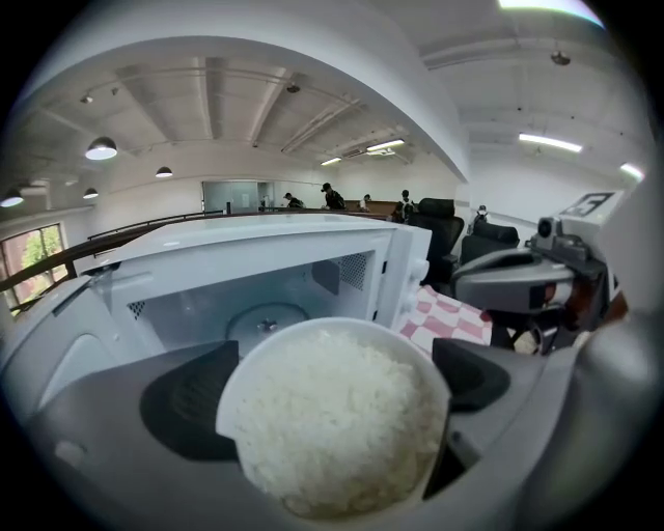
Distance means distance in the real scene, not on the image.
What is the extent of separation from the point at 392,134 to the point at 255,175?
166.31 inches

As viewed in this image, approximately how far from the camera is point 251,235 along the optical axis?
113 millimetres

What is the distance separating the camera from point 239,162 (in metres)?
3.850

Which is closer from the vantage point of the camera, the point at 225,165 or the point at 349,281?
the point at 349,281

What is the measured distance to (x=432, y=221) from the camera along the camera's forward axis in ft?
3.982

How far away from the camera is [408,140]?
3.163 meters

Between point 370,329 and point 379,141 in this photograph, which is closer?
point 370,329

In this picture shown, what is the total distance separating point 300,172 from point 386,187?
3.101 meters

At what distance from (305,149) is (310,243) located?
6.303 meters

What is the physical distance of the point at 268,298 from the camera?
377mm

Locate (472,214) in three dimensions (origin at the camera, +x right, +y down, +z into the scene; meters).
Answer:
(3.602, -1.340, 3.180)

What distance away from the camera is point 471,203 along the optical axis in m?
3.132

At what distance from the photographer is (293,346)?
0.077 metres

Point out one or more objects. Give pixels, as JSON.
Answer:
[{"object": "bowl", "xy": [332, 416]}]

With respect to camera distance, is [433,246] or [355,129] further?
[355,129]

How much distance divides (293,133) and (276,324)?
5.406 m

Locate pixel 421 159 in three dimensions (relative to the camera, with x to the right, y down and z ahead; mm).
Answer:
(2613, -3189, 3787)

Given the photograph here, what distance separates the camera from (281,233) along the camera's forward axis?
0.419ft
